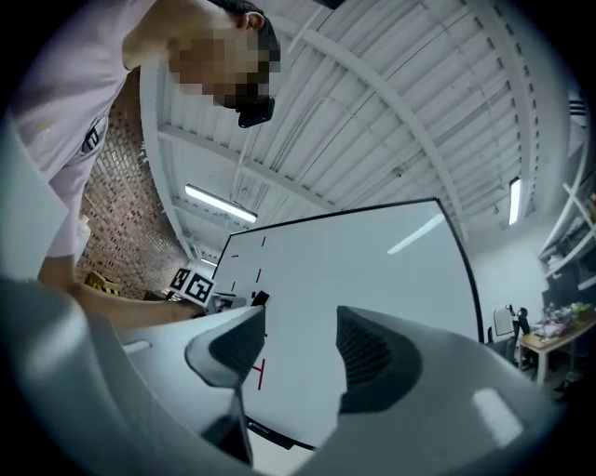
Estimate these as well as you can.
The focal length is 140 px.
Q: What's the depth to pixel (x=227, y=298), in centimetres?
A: around 31.7 cm
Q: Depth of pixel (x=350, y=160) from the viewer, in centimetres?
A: around 153.1 cm
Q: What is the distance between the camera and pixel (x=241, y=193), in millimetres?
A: around 2256 mm
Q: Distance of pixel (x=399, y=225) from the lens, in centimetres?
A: around 45.3 cm
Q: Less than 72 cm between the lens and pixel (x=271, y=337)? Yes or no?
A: yes
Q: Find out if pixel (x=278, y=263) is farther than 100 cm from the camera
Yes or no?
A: no
